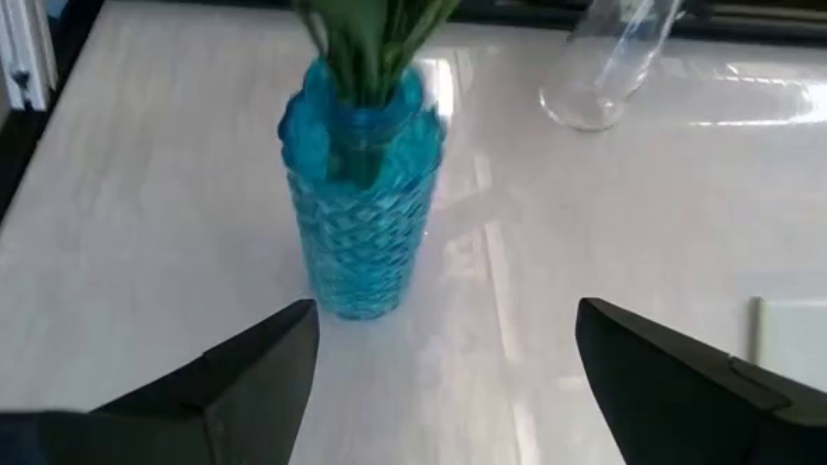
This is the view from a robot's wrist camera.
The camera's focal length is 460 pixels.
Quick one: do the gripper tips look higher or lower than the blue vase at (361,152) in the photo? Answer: Lower.
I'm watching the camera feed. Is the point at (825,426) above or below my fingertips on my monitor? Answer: Below.
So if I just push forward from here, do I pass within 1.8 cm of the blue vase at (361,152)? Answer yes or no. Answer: No.
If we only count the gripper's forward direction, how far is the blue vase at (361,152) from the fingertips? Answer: 4.8 cm.
